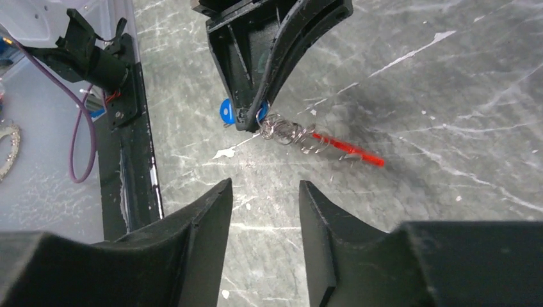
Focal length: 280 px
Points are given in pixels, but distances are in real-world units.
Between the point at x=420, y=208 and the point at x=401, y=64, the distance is 163 millimetres.
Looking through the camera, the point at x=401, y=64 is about 316 millimetres away.
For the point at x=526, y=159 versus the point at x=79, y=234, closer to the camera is the point at x=526, y=159.
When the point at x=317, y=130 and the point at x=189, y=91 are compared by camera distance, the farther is the point at x=189, y=91.
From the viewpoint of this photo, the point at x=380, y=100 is 315 millimetres away.
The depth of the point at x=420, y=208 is 272 millimetres.
